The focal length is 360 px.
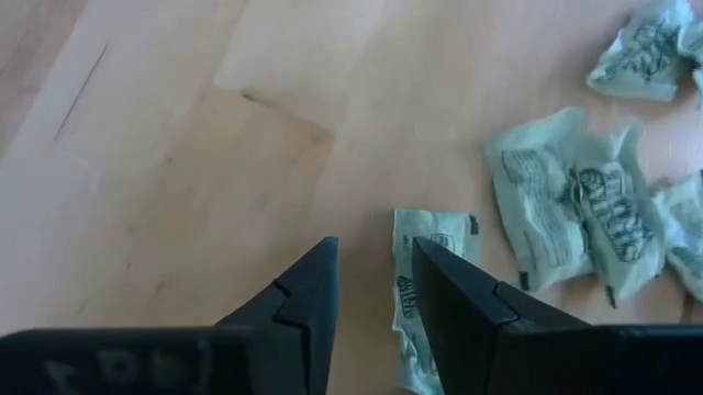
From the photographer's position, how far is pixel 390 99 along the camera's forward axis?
0.120 m

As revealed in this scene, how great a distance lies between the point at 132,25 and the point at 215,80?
3.3 centimetres

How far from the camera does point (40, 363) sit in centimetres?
3.6

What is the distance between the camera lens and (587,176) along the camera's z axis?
0.385 feet

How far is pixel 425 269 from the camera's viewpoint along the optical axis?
0.323ft

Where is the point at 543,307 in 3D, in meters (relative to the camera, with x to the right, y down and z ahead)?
(0.037, 0.021, 0.067)

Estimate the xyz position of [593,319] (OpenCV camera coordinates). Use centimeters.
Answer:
(8.0, 4.0, 11.6)

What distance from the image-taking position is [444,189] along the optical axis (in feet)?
0.385

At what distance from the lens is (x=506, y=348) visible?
6.1 cm

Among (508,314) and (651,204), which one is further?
(651,204)

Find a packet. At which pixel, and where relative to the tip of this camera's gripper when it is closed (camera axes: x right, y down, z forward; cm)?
(404, 263), offset (0.7, 0.2, 0.1)

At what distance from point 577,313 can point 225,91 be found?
0.135 meters

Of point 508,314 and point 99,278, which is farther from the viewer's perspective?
point 99,278

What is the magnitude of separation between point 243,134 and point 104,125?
4.2cm

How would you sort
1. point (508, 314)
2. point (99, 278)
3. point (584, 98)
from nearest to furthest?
point (508, 314), point (99, 278), point (584, 98)

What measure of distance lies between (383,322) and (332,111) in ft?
0.225

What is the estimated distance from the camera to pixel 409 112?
0.394 feet

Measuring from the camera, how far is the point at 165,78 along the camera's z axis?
0.372 ft
